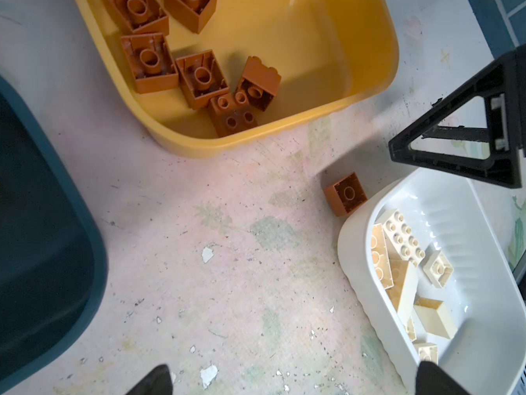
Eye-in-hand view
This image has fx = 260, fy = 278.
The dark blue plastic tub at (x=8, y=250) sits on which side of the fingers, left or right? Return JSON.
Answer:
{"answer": "left"}
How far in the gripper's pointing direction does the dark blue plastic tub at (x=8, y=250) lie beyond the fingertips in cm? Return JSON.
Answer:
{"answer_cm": 8.7}
